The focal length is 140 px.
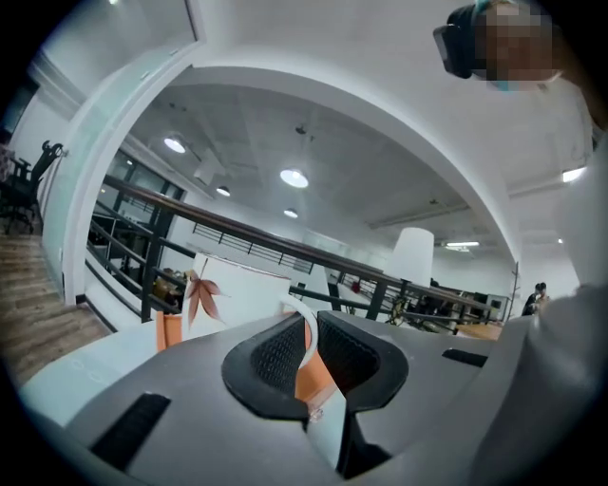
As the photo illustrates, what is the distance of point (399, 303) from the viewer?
0.40m

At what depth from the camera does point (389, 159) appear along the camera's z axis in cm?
245.1

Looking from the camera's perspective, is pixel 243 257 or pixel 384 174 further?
pixel 243 257

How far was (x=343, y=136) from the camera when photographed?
227.9 cm

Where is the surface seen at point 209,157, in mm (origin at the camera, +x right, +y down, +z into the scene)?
(-2624, -2277, 3045)

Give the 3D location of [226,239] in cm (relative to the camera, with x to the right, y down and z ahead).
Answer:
(-349.1, -12.5, 565.9)

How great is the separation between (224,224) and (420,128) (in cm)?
165.1

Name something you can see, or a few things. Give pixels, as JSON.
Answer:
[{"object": "white ceramic cup", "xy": [233, 293]}]

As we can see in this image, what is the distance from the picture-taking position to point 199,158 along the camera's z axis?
2979 millimetres

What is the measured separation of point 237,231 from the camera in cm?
64.3

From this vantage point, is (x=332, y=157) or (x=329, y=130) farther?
(x=332, y=157)

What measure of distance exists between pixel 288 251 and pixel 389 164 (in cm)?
310.0

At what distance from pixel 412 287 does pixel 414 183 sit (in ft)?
10.23

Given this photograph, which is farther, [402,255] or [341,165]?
[341,165]

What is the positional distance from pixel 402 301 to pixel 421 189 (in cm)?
373.6

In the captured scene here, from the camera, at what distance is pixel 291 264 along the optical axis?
6.15m

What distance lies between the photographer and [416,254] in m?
0.38

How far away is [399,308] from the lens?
1.301ft
